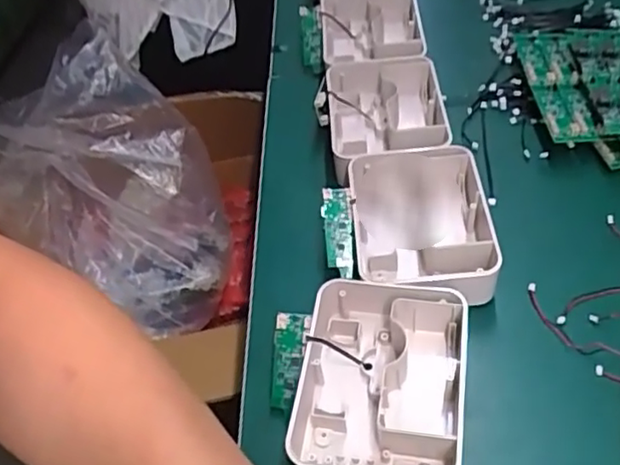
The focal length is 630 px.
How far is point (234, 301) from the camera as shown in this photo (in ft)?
3.31

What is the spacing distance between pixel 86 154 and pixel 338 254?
0.54m

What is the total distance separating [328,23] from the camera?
656 mm

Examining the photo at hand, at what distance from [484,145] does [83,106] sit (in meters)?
0.63

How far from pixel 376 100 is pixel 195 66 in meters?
0.52

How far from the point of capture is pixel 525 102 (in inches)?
22.59

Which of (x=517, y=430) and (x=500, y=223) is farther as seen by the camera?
(x=500, y=223)

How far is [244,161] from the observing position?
1078mm

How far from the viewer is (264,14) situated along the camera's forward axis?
3.288 feet

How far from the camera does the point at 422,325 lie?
1.405 feet

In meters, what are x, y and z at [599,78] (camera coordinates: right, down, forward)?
(0.251, -0.134, 0.536)

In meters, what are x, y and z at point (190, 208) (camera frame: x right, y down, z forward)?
(-0.179, -0.036, 0.953)

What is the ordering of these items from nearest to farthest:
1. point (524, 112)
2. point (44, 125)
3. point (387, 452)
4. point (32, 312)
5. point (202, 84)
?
point (32, 312) → point (387, 452) → point (524, 112) → point (44, 125) → point (202, 84)

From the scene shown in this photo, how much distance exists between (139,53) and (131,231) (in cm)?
30.2

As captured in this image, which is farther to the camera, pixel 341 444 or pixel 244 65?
pixel 244 65

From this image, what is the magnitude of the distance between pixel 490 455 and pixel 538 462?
2.8cm

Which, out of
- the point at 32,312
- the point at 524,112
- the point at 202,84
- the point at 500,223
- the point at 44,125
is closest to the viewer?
the point at 32,312

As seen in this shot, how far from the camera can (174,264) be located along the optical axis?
933 mm

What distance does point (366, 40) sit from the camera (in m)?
0.65

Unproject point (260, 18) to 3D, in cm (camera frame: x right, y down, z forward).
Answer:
(-7.9, -34.1, 100.5)

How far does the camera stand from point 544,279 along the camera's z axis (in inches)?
17.88

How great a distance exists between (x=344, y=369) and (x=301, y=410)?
47 millimetres

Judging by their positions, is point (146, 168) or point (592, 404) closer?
point (592, 404)
